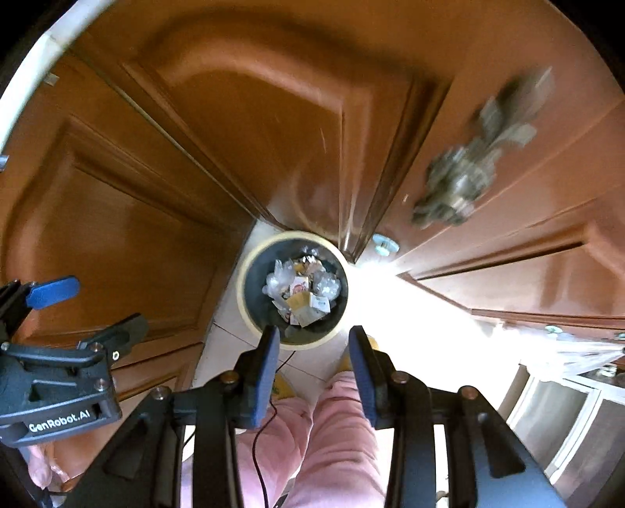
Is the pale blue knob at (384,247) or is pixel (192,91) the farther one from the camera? The pale blue knob at (384,247).
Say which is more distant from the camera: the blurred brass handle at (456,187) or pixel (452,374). Pixel (452,374).
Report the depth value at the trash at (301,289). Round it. Around 0.61 metres.
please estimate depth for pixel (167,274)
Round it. Around 0.41 metres.
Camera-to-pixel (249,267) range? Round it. Around 0.48 metres.
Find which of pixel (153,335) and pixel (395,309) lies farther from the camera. Pixel (395,309).
